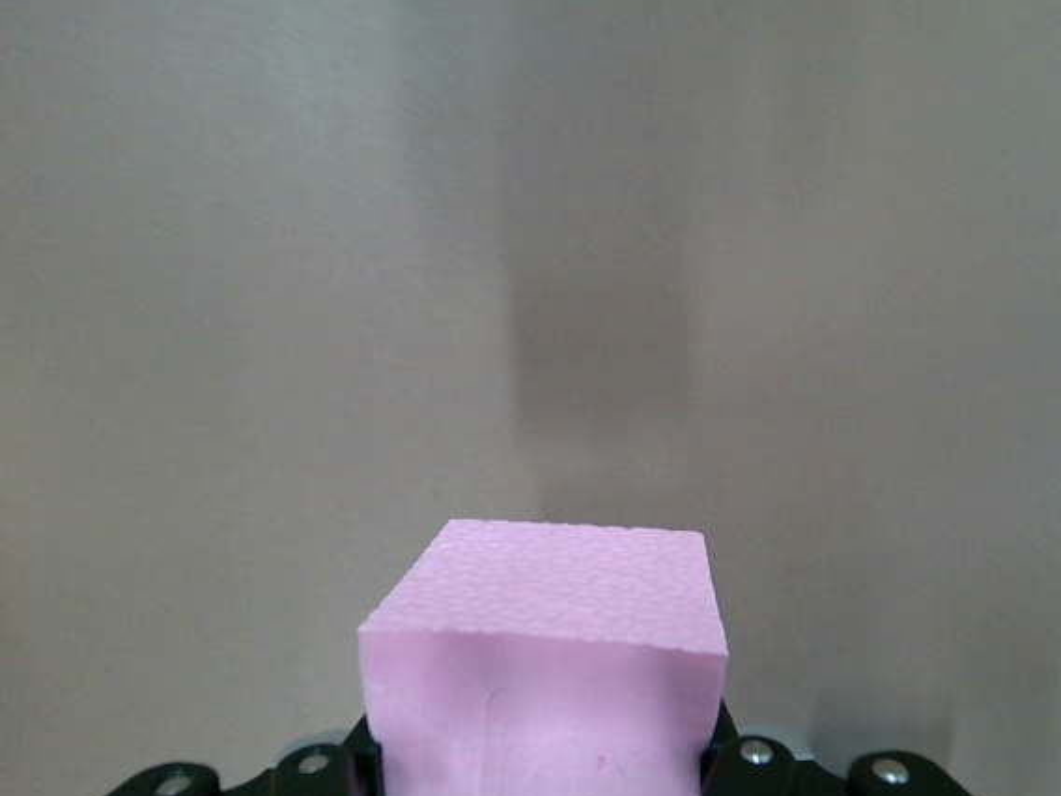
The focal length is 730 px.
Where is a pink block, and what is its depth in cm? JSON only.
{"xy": [546, 660], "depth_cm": 11.2}
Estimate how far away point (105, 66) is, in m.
0.224
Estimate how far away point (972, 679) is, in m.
0.304
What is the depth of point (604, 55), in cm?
23.7
